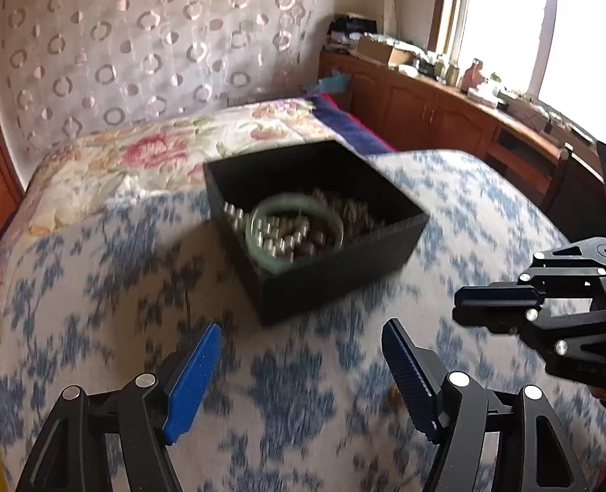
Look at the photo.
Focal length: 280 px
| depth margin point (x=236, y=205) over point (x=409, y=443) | 111 mm. |
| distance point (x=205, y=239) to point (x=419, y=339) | 185 mm. |
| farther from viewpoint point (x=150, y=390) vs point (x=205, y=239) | Point (x=205, y=239). |
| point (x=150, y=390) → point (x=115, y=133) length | 1346 mm. |
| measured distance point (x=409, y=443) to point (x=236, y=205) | 222 mm. |
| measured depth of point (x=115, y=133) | 982 mm. |
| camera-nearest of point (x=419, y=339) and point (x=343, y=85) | Point (x=419, y=339). |
